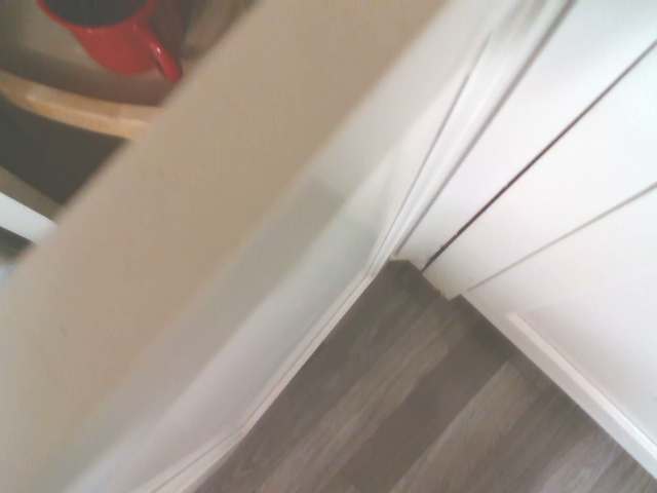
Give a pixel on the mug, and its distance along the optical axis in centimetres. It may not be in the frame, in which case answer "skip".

(x=113, y=35), 42 cm

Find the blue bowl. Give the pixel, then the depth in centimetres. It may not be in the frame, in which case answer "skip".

skip

